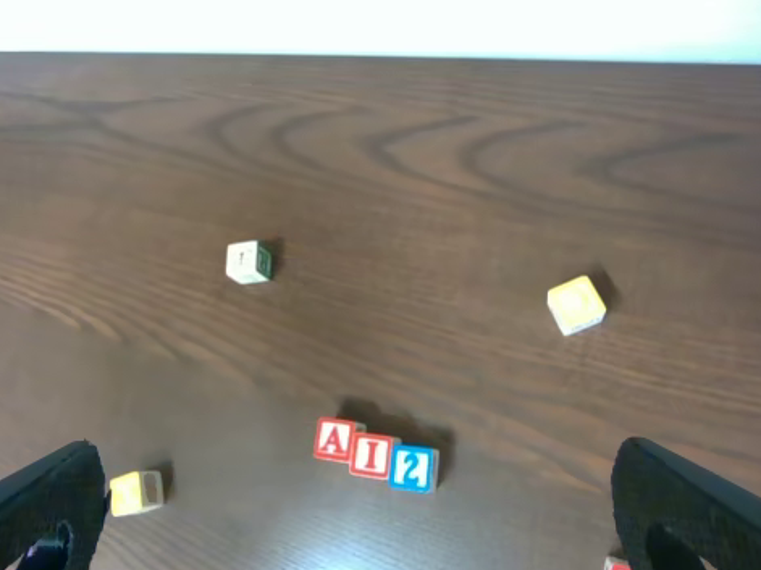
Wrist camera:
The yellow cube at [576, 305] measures 1.3 inches across.
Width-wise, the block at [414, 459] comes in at 1.2 inches.
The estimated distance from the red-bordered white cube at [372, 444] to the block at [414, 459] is 1.3 inches.
